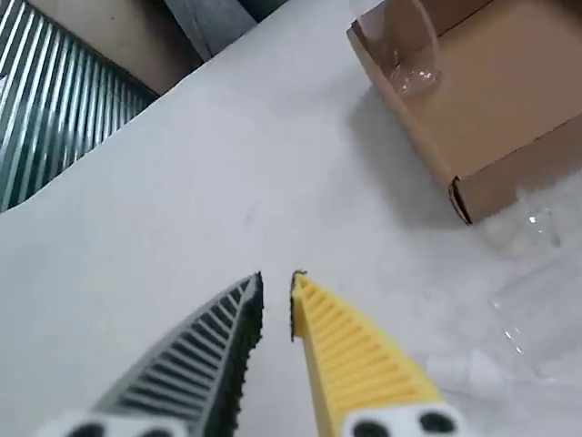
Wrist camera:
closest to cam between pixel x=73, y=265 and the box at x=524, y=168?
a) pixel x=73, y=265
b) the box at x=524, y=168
b
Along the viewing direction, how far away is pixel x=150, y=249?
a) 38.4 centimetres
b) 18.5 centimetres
a
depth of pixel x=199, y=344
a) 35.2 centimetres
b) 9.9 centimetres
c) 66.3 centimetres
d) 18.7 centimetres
b
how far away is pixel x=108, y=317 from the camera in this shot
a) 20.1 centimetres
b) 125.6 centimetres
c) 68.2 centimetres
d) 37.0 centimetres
d
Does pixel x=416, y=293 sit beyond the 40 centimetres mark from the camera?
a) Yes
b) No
b
